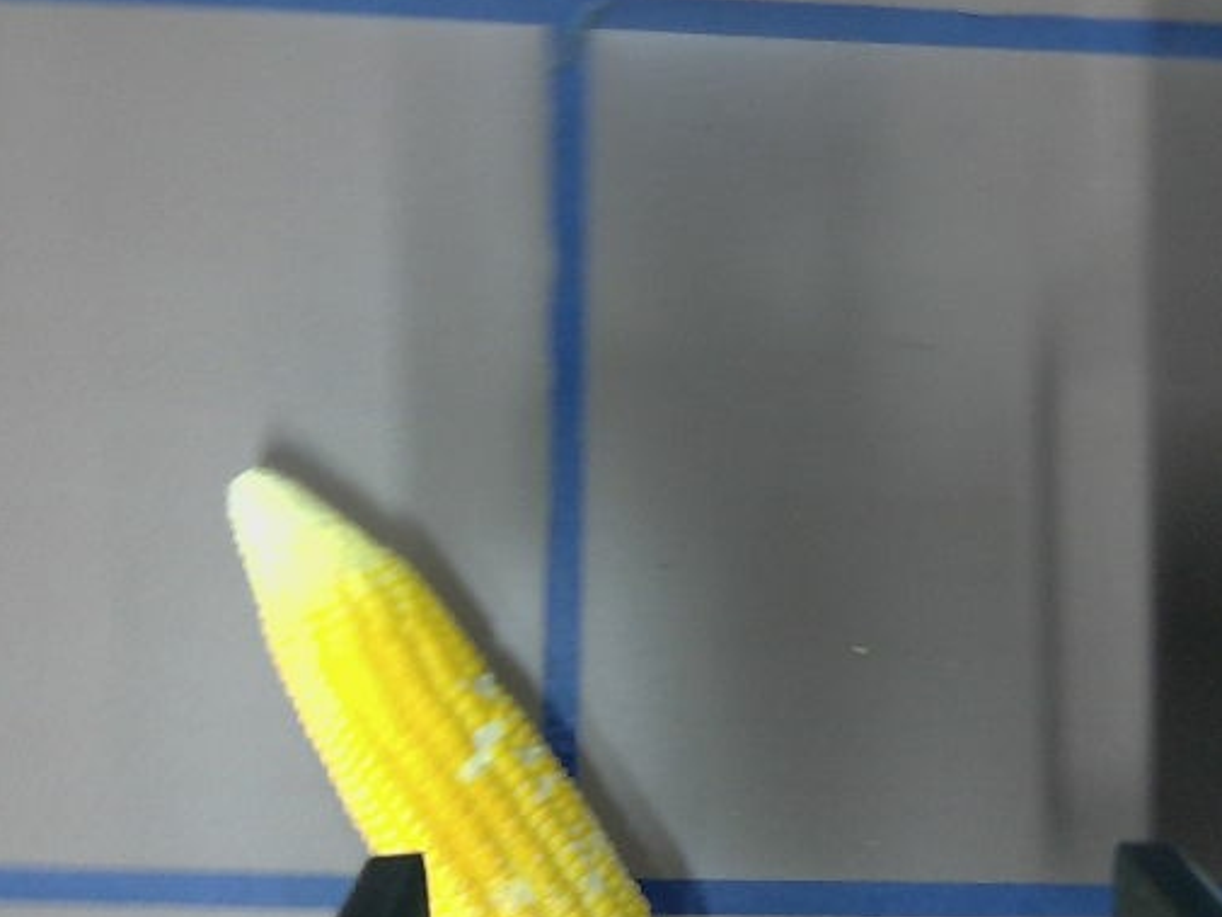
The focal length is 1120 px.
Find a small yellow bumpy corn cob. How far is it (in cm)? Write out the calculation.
Position in the image: (465, 782)
Edge pixels: (361, 833), (535, 723)
Size in pixels = sqrt((535 - 361)^2 + (833 - 723)^2) = 206 px
Real size ≈ 5.2 cm
Distance from the camera = focal length * real size / size in pixels = 1120 * 5.2 / 206 = 28.3 cm
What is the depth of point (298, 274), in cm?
30.1
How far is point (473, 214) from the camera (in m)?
0.31
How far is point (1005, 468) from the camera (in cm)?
31.0
